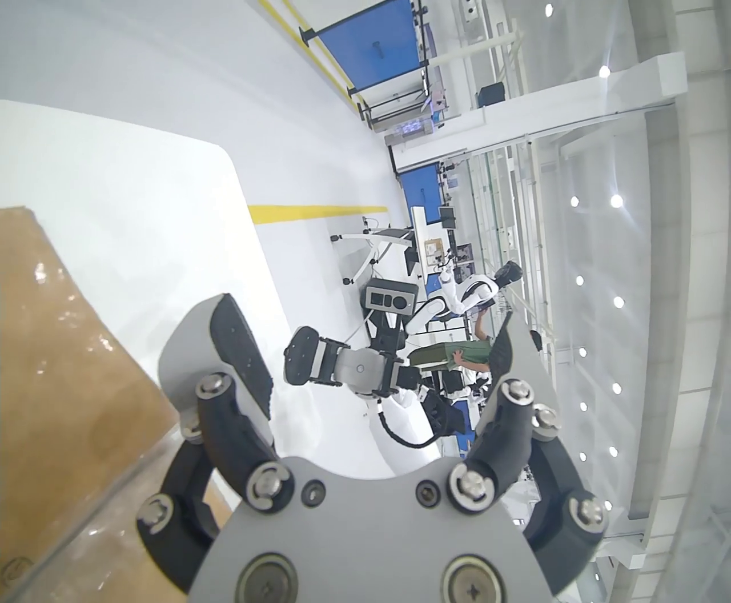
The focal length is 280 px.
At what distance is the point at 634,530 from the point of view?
4.93 meters

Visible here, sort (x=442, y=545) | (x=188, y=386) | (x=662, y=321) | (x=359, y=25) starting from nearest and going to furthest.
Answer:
(x=442, y=545)
(x=188, y=386)
(x=359, y=25)
(x=662, y=321)

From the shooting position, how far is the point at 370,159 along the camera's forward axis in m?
4.12

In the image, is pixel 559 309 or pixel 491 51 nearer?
pixel 491 51

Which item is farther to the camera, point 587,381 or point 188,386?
point 587,381

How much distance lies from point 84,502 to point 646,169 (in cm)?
612.1

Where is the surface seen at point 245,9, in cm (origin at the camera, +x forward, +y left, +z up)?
(169.4, 86.3, 199.2)

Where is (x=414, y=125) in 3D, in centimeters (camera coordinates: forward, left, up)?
(507.8, -81.2, 334.6)

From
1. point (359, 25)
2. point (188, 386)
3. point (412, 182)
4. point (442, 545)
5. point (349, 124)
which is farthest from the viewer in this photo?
point (412, 182)

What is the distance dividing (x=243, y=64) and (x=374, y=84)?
258.8 centimetres

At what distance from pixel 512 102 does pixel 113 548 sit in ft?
19.80

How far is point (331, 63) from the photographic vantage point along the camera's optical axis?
3.04 m

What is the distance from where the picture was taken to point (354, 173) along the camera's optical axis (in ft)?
10.83

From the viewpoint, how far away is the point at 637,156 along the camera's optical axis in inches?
154.57

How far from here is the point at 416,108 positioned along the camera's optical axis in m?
4.46

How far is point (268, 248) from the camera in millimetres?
1544

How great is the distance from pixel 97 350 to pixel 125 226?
8.88 inches

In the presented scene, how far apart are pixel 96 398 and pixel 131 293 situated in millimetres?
205

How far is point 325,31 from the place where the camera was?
96.23 inches

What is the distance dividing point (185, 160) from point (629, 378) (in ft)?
23.51

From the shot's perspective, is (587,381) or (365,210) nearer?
(365,210)

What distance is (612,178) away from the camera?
4.46 m

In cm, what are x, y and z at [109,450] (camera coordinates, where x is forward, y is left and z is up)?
(11.7, 12.1, -6.9)
